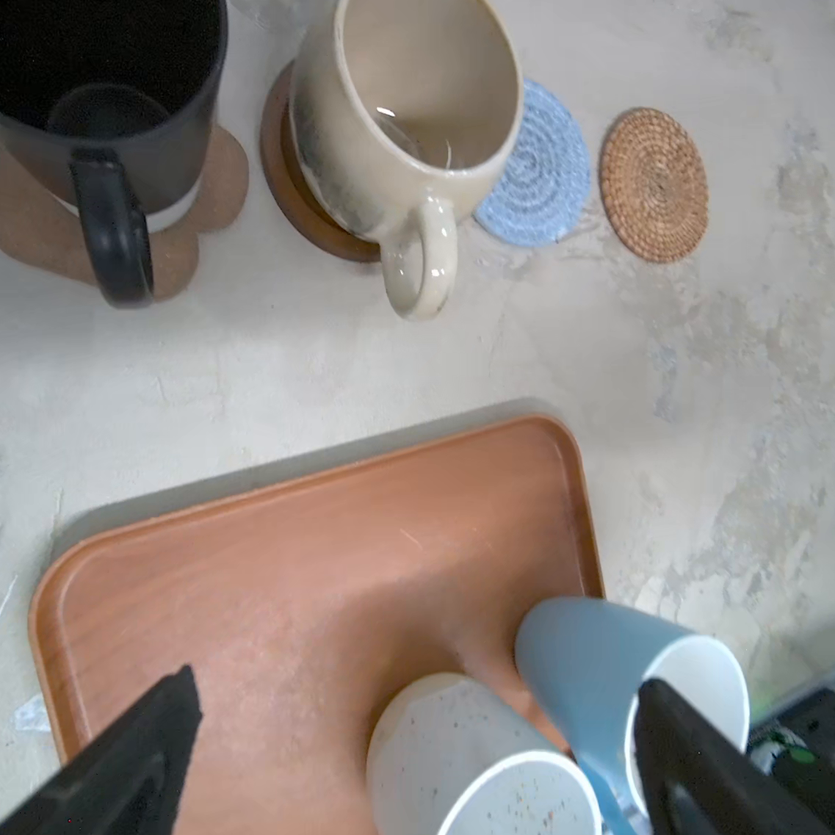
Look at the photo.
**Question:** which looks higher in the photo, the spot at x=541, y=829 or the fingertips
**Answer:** In the photo, the fingertips appear higher than the spot at x=541, y=829.

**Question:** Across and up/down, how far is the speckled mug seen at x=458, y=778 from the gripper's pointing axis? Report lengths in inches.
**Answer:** To line the gripper up with the speckled mug seen at x=458, y=778 in its own frame, it should move 0.8in right and 4.9in down.

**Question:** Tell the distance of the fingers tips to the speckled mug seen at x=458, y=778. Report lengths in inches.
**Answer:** The fingertips are 5.5in from the speckled mug seen at x=458, y=778.

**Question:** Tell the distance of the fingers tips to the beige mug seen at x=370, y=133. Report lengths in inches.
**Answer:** The fingertips are 7.3in from the beige mug seen at x=370, y=133.

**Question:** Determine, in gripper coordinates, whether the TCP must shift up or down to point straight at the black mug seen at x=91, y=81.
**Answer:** In gripper coordinates, the vertical direction toward the black mug seen at x=91, y=81 is up.

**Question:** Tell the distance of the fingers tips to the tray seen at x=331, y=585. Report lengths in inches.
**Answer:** The fingertips are 7.4in from the tray seen at x=331, y=585.

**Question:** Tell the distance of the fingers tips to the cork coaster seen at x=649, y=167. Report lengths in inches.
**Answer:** The fingertips are 15.7in from the cork coaster seen at x=649, y=167.

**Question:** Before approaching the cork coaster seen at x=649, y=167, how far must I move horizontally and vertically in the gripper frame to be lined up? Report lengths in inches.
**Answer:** The alignment correction needed for the cork coaster seen at x=649, y=167 in the gripper frame is 7.2in right and 3.3in up.

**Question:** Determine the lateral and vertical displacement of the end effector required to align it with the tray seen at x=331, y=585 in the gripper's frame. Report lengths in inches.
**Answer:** The sideways and vertical offset from the gripper's axis to the tray seen at x=331, y=585 is 1.7in left and 4.3in down.

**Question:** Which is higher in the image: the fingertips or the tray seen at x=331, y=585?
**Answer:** The tray seen at x=331, y=585 is higher in the image.

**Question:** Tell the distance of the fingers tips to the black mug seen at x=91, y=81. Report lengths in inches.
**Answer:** The fingertips are 11.0in from the black mug seen at x=91, y=81.

